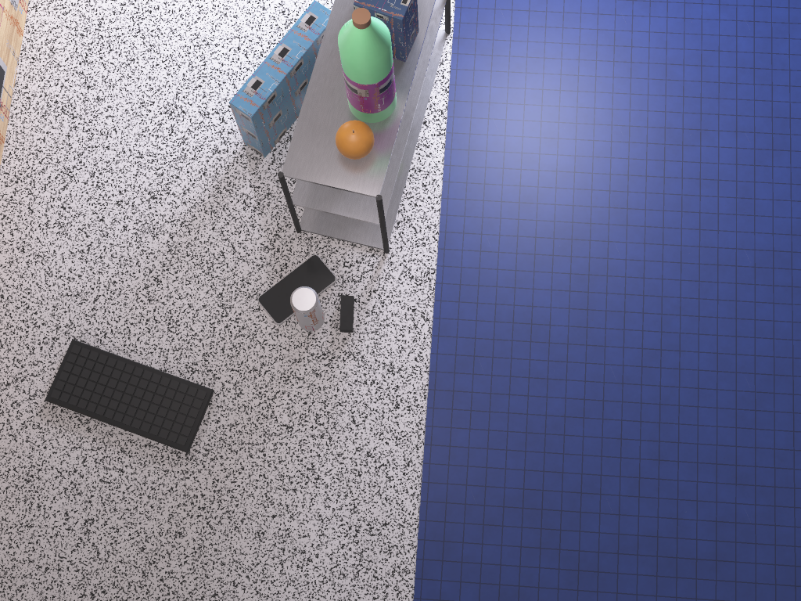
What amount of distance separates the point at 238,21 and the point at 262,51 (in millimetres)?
88

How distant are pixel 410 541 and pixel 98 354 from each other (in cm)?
70.4

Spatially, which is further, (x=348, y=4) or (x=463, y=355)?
(x=463, y=355)

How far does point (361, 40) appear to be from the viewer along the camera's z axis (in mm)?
2139

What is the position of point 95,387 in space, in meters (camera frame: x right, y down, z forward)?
(-0.589, 0.169, 2.557)

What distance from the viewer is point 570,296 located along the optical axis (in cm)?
331.1

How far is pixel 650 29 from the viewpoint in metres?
3.52

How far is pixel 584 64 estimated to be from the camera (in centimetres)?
349.4

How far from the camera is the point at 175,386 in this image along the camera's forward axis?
254.8 centimetres

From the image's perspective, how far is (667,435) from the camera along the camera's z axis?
10.501ft

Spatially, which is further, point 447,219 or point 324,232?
point 447,219

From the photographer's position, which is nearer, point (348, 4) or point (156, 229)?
point (348, 4)

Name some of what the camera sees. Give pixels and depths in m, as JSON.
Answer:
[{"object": "box", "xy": [280, 83], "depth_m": 2.532}, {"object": "block", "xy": [346, 314], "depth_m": 2.577}]

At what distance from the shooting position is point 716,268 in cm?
331.8

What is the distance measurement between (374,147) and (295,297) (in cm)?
32.1

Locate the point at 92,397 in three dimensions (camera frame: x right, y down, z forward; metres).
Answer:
(-0.593, 0.186, 2.549)

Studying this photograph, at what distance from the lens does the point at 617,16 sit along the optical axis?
11.584 feet

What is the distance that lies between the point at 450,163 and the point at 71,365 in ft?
4.10
